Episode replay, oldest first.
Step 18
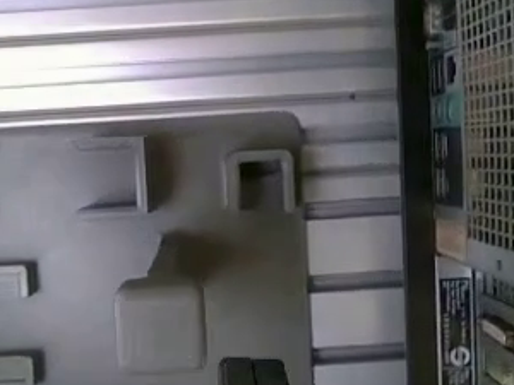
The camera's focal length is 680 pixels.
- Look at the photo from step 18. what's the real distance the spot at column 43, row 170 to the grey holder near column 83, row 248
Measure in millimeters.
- Around 46 mm
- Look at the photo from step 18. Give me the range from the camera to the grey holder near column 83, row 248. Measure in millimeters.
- Around 347 mm
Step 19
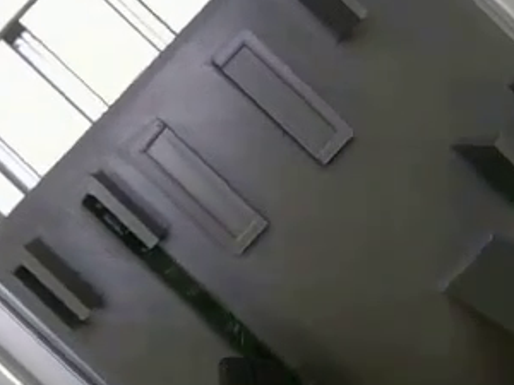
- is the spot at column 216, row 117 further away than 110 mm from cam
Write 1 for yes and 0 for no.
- 1
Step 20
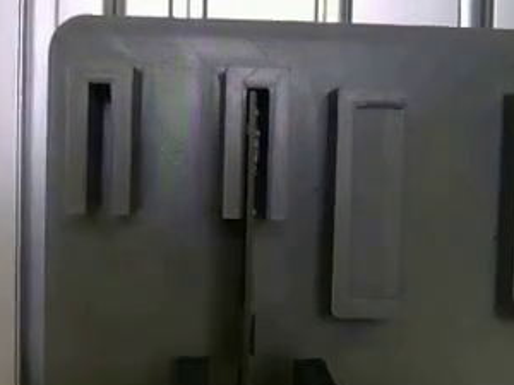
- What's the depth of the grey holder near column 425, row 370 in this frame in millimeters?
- Around 185 mm
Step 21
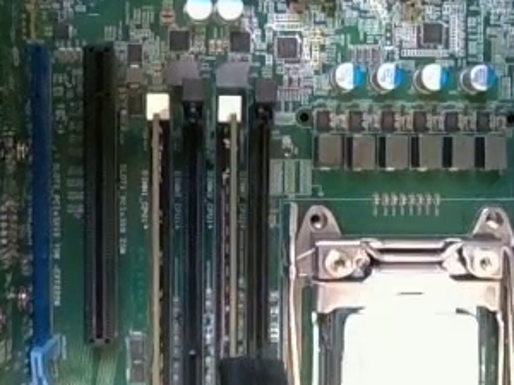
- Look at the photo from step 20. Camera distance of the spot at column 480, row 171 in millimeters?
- Around 183 mm
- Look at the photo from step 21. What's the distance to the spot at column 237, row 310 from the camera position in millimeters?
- Around 210 mm
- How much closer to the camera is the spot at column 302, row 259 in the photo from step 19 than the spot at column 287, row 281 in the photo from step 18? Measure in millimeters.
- 95 mm
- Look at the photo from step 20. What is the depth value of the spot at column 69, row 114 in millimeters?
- Around 151 mm
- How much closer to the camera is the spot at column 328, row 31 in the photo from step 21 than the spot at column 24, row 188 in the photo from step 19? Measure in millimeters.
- 56 mm
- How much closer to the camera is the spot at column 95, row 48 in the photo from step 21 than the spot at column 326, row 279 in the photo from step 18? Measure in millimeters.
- 170 mm
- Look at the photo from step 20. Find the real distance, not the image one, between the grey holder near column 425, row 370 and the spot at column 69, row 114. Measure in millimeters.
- Around 114 mm
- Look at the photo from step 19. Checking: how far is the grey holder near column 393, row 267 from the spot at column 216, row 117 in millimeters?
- Around 90 mm
